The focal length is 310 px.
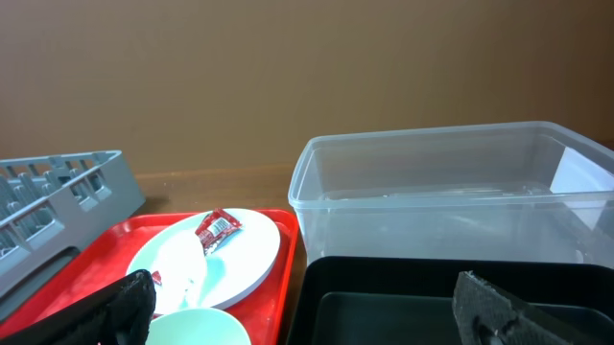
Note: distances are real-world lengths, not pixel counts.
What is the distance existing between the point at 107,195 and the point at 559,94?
76.5 centimetres

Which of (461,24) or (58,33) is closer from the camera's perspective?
(461,24)

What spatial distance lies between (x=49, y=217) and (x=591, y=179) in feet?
2.113

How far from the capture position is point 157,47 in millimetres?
564

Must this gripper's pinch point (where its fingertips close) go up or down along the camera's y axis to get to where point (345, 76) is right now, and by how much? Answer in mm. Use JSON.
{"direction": "up", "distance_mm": 204}

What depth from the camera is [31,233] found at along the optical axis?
381 millimetres

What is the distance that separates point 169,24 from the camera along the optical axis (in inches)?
21.36

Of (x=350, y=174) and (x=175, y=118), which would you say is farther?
(x=175, y=118)

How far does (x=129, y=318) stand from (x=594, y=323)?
0.347 metres

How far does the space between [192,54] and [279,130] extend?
0.691ft

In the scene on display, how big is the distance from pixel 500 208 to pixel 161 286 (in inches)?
14.12

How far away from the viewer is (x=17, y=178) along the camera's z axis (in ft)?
1.898

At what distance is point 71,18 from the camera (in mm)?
556

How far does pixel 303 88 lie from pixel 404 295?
0.393 m

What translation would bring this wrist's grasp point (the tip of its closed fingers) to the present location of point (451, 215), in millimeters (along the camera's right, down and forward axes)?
(129, 3, 176)

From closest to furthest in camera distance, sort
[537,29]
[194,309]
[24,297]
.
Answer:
1. [194,309]
2. [24,297]
3. [537,29]

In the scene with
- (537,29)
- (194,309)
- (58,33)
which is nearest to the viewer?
(194,309)

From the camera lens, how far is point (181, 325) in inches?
10.36

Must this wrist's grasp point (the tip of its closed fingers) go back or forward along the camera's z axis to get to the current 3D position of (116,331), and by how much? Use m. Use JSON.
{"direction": "back", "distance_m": 0.017}

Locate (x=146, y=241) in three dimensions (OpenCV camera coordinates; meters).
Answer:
(-0.231, 0.102, 0.455)

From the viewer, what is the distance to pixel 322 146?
1.449ft

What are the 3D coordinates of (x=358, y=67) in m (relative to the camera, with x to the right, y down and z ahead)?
(0.095, -0.182, 0.542)

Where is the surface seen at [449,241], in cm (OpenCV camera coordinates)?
(13.4, 6.4, 28.6)

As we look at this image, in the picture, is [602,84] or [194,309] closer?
[194,309]

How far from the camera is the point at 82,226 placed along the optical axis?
0.442 meters

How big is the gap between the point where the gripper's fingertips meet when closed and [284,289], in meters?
0.241

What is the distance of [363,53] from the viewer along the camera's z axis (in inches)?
20.86
